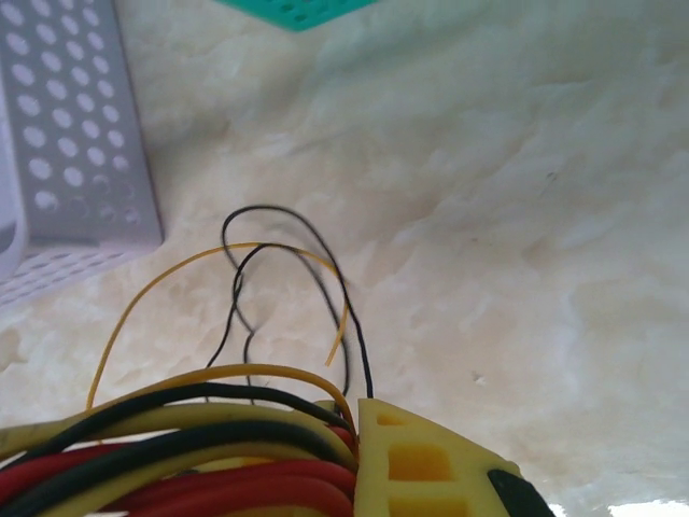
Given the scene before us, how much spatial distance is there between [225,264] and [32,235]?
86 millimetres

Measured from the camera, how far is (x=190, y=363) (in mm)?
231

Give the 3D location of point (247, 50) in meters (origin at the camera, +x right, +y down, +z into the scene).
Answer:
(-0.052, -0.113, 0.223)

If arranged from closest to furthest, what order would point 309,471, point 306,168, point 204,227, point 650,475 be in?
point 309,471, point 650,475, point 306,168, point 204,227

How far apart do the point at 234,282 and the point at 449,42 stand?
15.5cm

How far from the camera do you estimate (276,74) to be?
0.217m

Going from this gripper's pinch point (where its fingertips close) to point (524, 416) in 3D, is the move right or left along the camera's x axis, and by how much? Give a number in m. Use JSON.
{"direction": "right", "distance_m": 0.073}

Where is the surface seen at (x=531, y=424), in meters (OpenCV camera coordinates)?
(0.076, 0.066, 0.171)

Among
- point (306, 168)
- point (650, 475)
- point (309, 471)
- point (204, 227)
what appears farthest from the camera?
point (204, 227)

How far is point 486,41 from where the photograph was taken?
181mm

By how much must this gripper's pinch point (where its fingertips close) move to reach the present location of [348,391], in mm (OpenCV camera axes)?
(1, 25, 105)

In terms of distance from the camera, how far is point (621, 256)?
6.35 inches

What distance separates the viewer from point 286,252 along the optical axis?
0.212 m

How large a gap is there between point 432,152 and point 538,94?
0.048 metres

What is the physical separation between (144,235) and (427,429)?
0.646ft

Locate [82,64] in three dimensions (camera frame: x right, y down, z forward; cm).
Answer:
(-13.0, -9.9, 20.8)

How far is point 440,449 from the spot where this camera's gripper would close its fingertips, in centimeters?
2.8

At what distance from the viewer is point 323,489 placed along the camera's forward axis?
59mm

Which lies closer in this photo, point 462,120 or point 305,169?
point 462,120

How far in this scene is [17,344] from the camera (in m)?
0.282

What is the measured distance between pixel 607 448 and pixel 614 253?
7.5cm

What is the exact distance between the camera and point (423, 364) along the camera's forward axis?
18.7 centimetres

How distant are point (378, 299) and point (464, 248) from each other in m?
0.045

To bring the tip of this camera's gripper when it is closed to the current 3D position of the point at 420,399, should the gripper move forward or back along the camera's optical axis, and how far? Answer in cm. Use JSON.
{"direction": "forward", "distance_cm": 9.4}

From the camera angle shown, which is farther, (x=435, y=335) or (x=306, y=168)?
(x=306, y=168)

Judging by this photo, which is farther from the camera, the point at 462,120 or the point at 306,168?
the point at 306,168

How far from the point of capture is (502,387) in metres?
0.175
